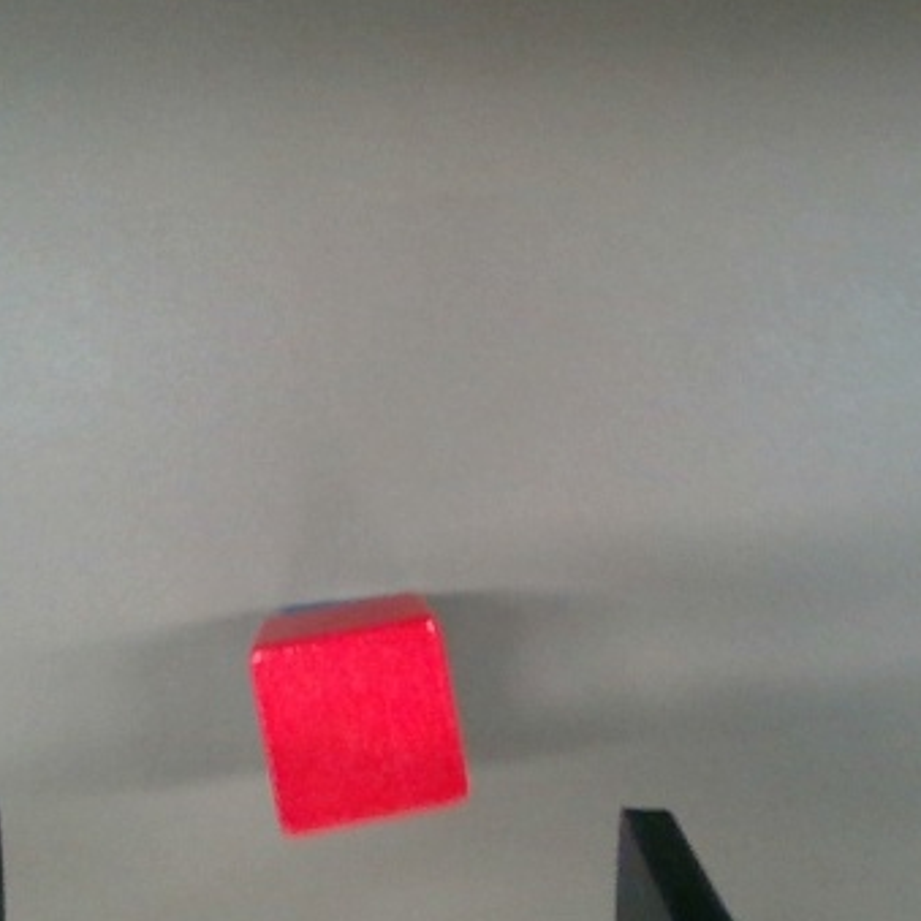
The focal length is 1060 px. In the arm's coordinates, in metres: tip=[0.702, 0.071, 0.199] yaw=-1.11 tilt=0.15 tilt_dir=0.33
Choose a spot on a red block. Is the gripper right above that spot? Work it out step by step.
Red block: at (357, 699)
Spot straight below the gripper: (337, 691)
Gap right in the picture ≈ 0.005 m
Gap up in the picture ≈ -0.003 m
Picture right, in the arm's axes = (cos(yaw), sin(yaw)) = (cos(-1.11), sin(-1.11)) = (0.445, -0.896)
Picture up, in the arm's axes = (-sin(yaw), cos(yaw)) = (0.896, 0.445)
Move = gap right × picture right + gap up × picture up = 0.005 × (0.445, -0.896) + (-0.003) × (0.896, 0.445) = (0.000, -0.006) m
Goal = tip + move = (0.702, 0.071) + (0.000, -0.006) = (0.702, 0.065) m
Distance to move = √(0.000² + (-0.006)²) = 0.006 m
Lined up (within 0.02 m)? 0.006 < 0.02, so yes
